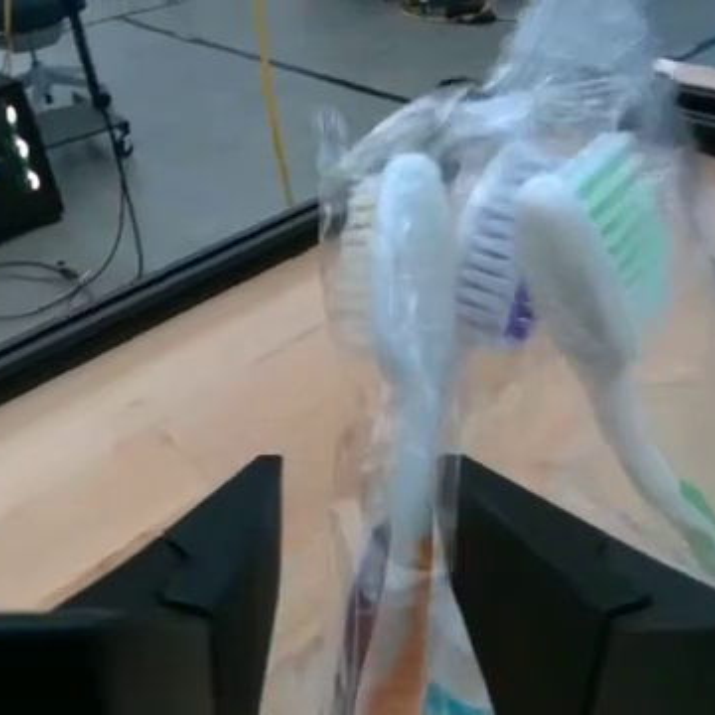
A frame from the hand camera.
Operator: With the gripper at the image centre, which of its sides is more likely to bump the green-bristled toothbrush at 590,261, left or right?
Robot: right
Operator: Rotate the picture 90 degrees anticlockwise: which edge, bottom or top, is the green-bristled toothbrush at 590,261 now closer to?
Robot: top
